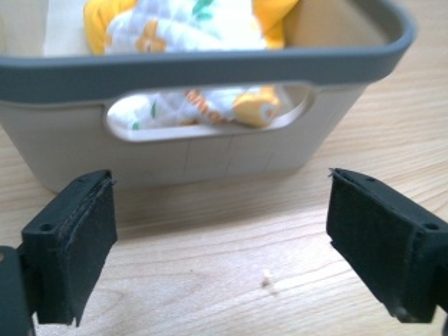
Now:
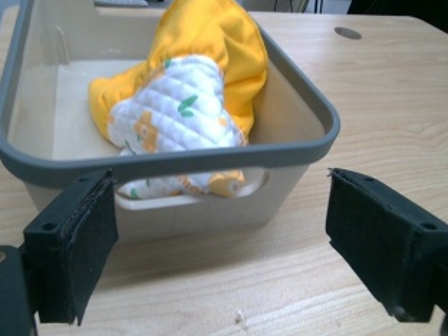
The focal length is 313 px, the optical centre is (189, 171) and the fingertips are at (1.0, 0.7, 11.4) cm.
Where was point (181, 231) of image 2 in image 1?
[195, 176]
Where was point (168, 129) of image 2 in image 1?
[179, 40]
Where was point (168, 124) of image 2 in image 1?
[180, 32]
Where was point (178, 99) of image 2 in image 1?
[191, 0]
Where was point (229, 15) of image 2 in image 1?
out of view
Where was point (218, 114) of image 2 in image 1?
[246, 16]
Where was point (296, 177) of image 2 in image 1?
[348, 103]
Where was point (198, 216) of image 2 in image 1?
[217, 155]
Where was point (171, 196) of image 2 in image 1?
[183, 125]
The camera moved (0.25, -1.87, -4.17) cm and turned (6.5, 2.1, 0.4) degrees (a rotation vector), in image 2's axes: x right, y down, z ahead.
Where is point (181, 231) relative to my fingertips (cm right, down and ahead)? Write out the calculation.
In image 1: (195, 176)
Lens distortion: small
Without the rotation = (195, 176) rotated by (-6.5, -2.1, -0.4) degrees = (184, 212)
Shift in y = 212 - 231 = -19 px
Pixels from centre = 212 - 171 = 41 px
Depth = (focal length * move down - pixels from centre * move ahead) / shift = (313 * (-1.87) - 41 * (-4.17)) / (-19) = (-585.31 - (-170.97)) / (-19) = -414.34 / (-19) = 21.8 cm
Right of the camera = (x - centre x) * depth / focal length = (181 - 189) * 21.8 / 313 = -0.6 cm
Down from the camera = (y - centre y) * depth / focal length = (231 - 171) * 21.8 / 313 = 4.2 cm
From the fingertips = (right, down, depth) - fingertips = (-0.6, 4.2, 21.8) - (1.0, 0.7, 11.4) = (-1.6, 3.5, 10.4) cm
Between the fingers? no
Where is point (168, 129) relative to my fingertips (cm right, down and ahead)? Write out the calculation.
In image 1: (179, 40)
Lens distortion: small
Without the rotation = (179, 40) rotated by (-6.5, -2.1, -0.4) degrees = (167, 80)
Shift in y = 80 - 129 = -49 px
Pixels from centre = 80 - 171 = -91 px
Depth = (focal length * move down - pixels from centre * move ahead) / shift = (313 * (-1.87) - (-91) * (-4.17)) / (-49) = (-585.31 - 379.47) / (-49) = -964.78 / (-49) = 19.7 cm
Right of the camera = (x - centre x) * depth / focal length = (168 - 189) * 19.7 / 313 = -1.3 cm
Down from the camera = (y - centre y) * depth / focal length = (129 - 171) * 19.7 / 313 = -2.6 cm
From the fingertips = (right, down, depth) - fingertips = (-1.3, -2.6, 19.7) - (1.0, 0.7, 11.4) = (-2.3, -3.3, 8.3) cm
Between the fingers? no
